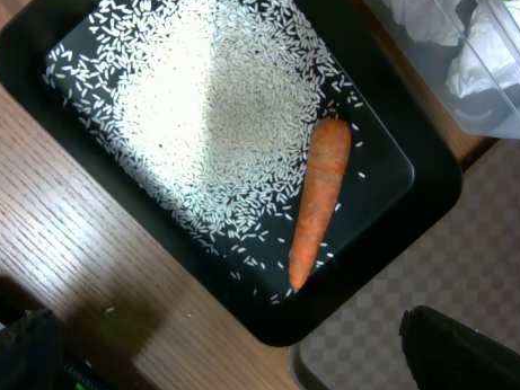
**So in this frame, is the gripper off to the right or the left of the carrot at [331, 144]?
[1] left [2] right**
1

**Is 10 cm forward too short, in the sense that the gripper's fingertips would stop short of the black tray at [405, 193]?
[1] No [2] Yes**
2

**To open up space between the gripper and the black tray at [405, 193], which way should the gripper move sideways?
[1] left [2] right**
1

